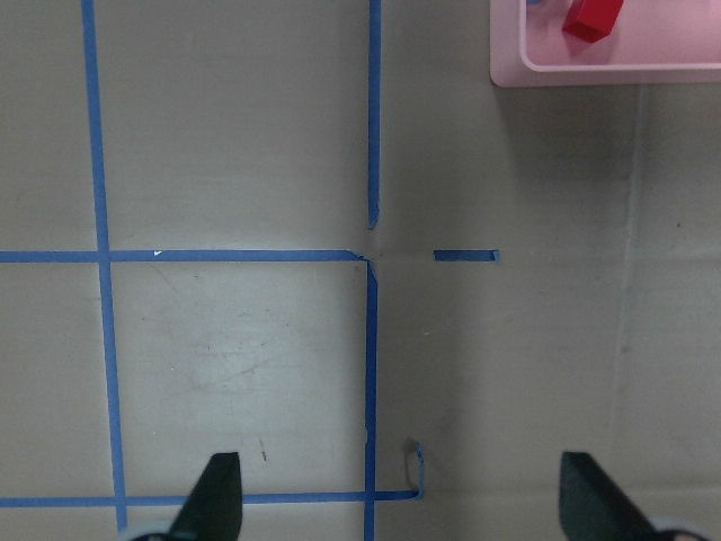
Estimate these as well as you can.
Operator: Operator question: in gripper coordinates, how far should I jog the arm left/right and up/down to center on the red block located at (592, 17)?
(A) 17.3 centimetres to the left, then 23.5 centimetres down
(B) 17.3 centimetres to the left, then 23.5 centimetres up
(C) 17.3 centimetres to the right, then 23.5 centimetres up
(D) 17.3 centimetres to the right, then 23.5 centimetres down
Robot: C
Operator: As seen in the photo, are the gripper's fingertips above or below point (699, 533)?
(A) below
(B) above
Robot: B
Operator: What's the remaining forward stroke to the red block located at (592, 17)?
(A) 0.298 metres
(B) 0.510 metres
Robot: A
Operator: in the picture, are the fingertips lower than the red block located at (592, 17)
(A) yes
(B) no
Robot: A
